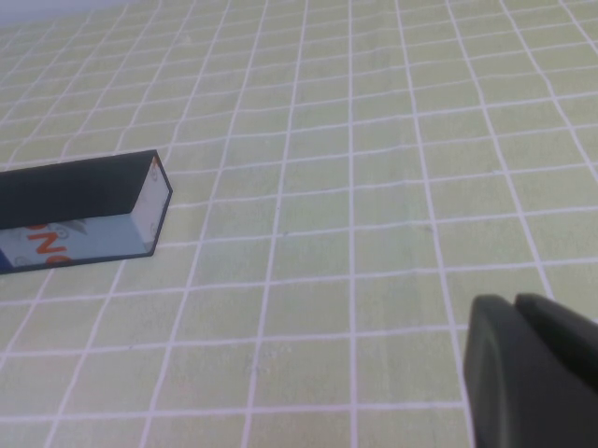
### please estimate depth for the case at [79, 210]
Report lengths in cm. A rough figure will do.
35 cm

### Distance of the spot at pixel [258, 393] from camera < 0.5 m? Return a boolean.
true

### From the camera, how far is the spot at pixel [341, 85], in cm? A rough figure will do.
51 cm

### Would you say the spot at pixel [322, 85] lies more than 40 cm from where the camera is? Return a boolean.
true

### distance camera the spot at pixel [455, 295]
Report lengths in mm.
305 mm

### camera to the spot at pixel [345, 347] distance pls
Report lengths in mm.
291 mm

